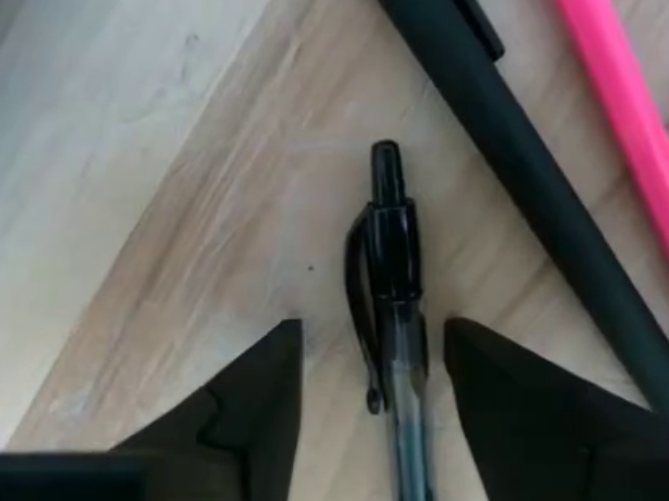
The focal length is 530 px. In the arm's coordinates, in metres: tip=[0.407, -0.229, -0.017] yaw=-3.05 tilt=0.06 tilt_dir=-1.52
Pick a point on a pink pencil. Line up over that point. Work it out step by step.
Pink pencil: at (651, 188)
Where the gripper would land: (371, 334)
Error right in the image ≈ 0.040 m
Error up in the image ≈ 0.034 m
Image right, in the arm's axes = (cos(yaw), sin(yaw)) = (cos(-3.05), sin(-3.05)) = (-0.996, -0.091)
Image up, in the arm's axes = (-sin(yaw), cos(yaw)) = (0.091, -0.996)
Move = error right × image right + error up × image up = 0.040 × (-0.996, -0.091) + 0.034 × (0.091, -0.996) = (-0.037, -0.038) m
Goal = tip + move = (0.407, -0.229) + (-0.037, -0.038) = (0.370, -0.267) m
Length of the move = √((-0.037)² + (-0.038)²) = 0.053 m
Lined up before moving (within 0.02 m)? 0.053 ≥ 0.02, so no
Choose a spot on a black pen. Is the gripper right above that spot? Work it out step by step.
Black pen: at (530, 174)
Where the gripper would land: (371, 334)
Error right in the image ≈ 0.021 m
Error up in the image ≈ 0.037 m
Image right, in the arm's axes = (cos(yaw), sin(yaw)) = (cos(-3.05), sin(-3.05)) = (-0.996, -0.091)
Image up, in the arm's axes = (-sin(yaw), cos(yaw)) = (0.091, -0.996)
Move = error right × image right + error up × image up = 0.021 × (-0.996, -0.091) + 0.037 × (0.091, -0.996) = (-0.018, -0.039) m
Goal = tip + move = (0.407, -0.229) + (-0.018, -0.039) = (0.389, -0.268) m
Length of the move = √((-0.018)² + (-0.039)²) = 0.043 m
Lined up (within 0.02 m)? 0.043 ≥ 0.02, so no
